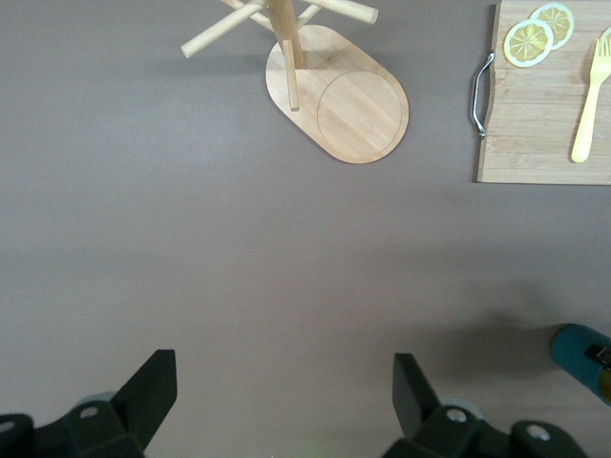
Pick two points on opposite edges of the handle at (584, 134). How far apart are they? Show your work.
Actual size ≈ 10.4 cm
Endpoints: (577, 163), (597, 85)
Size in pixels = √((597 − 577)² + (163 − 85)²) = 81 px
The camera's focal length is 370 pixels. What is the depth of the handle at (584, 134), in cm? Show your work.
Depth = focal length × actual size ÷ size in pixels = 370 × 10.4 ÷ 81 = 47.5 cm
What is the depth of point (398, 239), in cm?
56.6
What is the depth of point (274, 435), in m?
0.640
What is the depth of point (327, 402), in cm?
62.4
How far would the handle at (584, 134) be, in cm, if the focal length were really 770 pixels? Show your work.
Depth = focal length × actual size ÷ size in pixels = 770 × 10.4 ÷ 81 = 98.9 cm
